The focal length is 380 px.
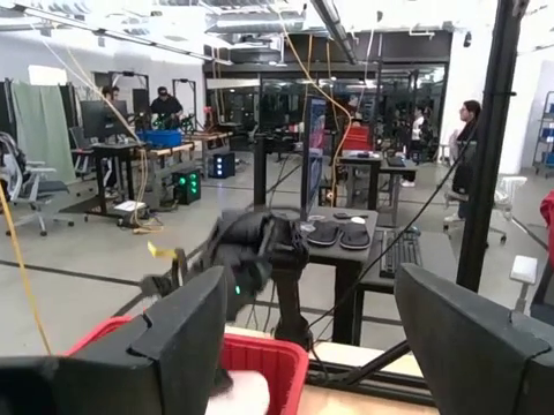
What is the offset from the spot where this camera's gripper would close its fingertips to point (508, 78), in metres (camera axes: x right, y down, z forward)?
(0.390, -0.243, 0.534)

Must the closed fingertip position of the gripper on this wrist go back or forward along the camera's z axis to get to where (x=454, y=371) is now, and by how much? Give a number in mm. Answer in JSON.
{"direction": "back", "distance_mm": 32}

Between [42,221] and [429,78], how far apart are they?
525.7 cm

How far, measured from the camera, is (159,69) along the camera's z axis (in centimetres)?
555.5

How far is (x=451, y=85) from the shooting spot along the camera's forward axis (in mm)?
5266

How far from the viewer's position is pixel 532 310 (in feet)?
5.805

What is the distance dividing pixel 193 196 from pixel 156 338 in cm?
508.1

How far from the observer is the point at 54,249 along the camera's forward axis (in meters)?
3.525

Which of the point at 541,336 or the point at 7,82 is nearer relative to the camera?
the point at 541,336

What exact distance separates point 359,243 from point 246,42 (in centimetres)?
501.1

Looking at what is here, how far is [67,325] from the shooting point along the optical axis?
2.425 metres

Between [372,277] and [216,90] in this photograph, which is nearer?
[372,277]

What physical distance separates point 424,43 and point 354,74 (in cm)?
103.3

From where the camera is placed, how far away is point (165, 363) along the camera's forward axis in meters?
0.060

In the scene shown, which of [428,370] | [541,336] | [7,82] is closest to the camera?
[541,336]

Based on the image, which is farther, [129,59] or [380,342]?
[129,59]

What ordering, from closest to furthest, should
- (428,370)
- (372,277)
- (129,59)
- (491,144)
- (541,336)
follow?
(541,336) → (428,370) → (491,144) → (372,277) → (129,59)

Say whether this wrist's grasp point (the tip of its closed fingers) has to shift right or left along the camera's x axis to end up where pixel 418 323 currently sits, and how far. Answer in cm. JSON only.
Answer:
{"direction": "right", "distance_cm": 2.5}

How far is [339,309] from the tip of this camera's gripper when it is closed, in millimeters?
1333

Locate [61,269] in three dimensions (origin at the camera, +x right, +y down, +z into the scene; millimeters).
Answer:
(-1843, 529, 3159)

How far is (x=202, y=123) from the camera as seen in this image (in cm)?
579.3

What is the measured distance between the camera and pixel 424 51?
530.6cm

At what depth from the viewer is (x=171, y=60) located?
5.571 metres

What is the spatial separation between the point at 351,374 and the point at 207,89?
5.504 metres

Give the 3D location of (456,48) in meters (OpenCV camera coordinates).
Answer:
(2.488, -2.200, 5.169)

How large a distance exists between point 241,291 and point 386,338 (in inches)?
90.45

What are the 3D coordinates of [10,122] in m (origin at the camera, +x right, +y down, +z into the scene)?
(-3.262, -1.039, 4.524)
